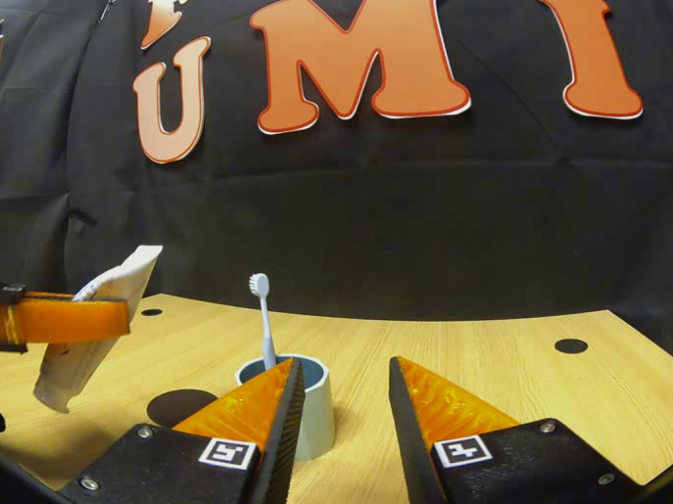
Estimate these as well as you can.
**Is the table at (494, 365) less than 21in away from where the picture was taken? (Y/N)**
Y.

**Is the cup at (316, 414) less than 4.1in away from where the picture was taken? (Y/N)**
N.

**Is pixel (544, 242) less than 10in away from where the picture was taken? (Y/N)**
N.

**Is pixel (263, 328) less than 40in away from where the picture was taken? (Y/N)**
Y.

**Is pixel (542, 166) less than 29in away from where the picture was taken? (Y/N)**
Y.

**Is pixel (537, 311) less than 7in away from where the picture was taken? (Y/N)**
N.

